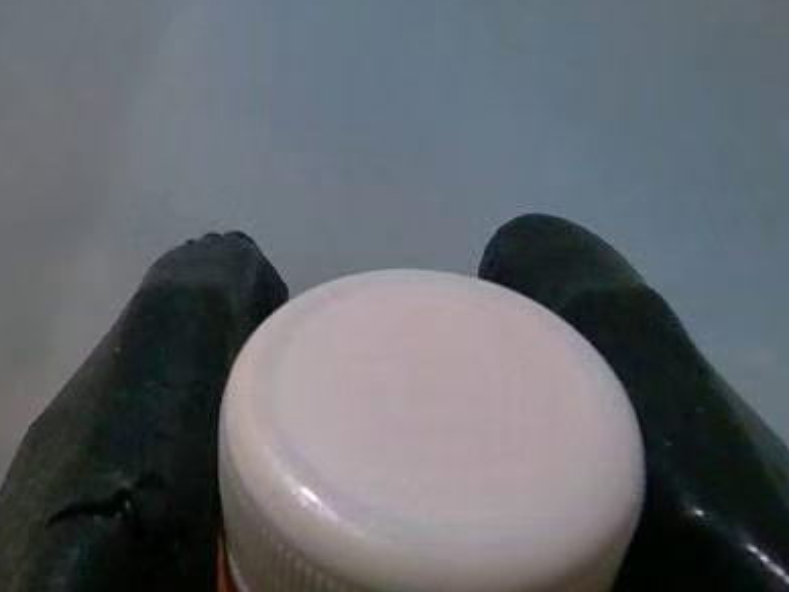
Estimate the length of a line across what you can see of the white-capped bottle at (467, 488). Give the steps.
Physical size ≈ 2.9 cm
Endpoints: (220, 488), (643, 488)
Size in the image = 643 - 220 = 423 px
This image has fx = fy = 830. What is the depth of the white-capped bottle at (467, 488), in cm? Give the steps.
Distance from the camera = focal length * physical size / size in the image = 830 * 2.9 / 423 = 5.7 cm
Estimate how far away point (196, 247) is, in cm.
8.4
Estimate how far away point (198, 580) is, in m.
0.06
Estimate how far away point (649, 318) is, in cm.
7.2
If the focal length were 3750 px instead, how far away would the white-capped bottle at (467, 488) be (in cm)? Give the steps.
Distance from the camera = focal length * physical size / size in the image = 3750 * 2.9 / 423 = 25.7 cm
